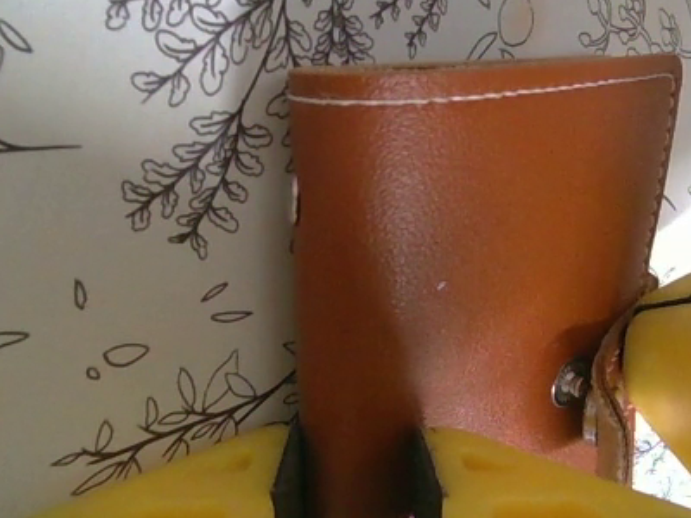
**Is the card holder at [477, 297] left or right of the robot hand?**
Right

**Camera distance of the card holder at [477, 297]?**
3.5 inches

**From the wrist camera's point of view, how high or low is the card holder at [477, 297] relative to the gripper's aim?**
Up 0.9 inches

